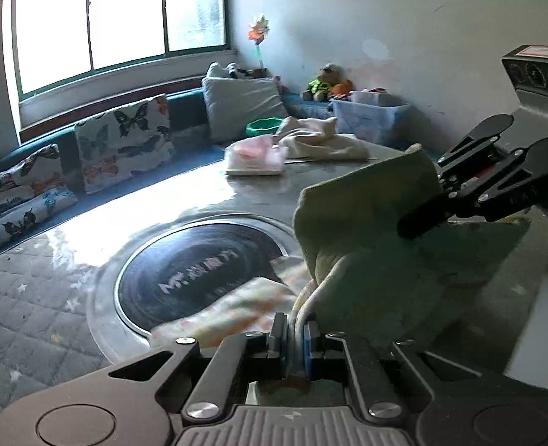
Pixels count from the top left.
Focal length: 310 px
The straight-line distance between the spot at column 426, row 38 and the pink folded cloth at column 255, row 155 is 156.5 cm.
The straight-line distance between the spot at column 89, row 278 and the cream garment at column 322, row 145 is 59.8 cm.
The straight-line distance between the spot at column 516, row 208 and the spot at column 196, row 265 is 36.8 cm.
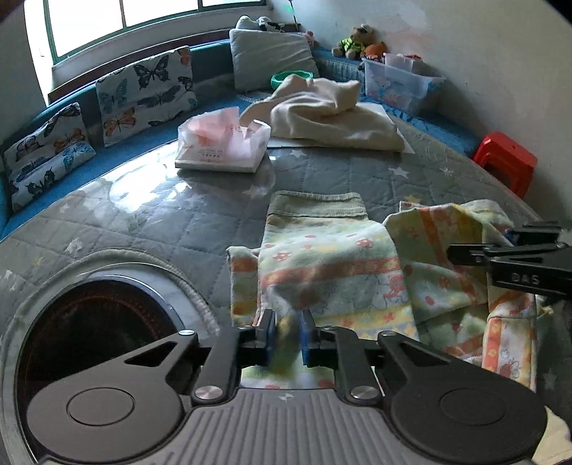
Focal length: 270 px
The straight-line distance between the red stool at column 505, row 161 and the pink tissue pack at column 221, row 144 is 122.0 cm.
The straight-line distance between the cream blanket at column 329, row 114 and the spot at column 202, row 385 is 42.2 cm.
The straight-line distance between the patterned garment at column 329, row 265 and the spot at column 382, row 260 is 4.1 cm.
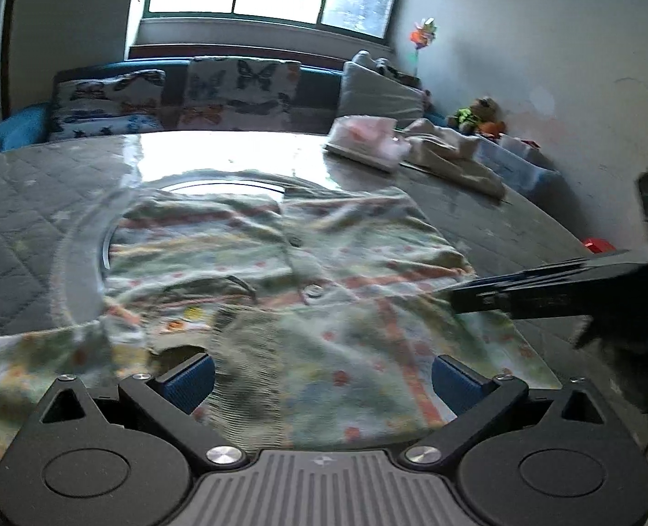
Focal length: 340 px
The straight-line distance between the small pale green button-front shirt at column 323, row 282 and the spot at column 185, row 344 is 12.0 cm.
The straight-line distance between the spot at column 274, row 9 and the spot at column 473, row 396 is 302.4 cm.
The straight-line distance between the spot at column 199, row 455 and the spot at column 470, row 150 is 69.9 cm.
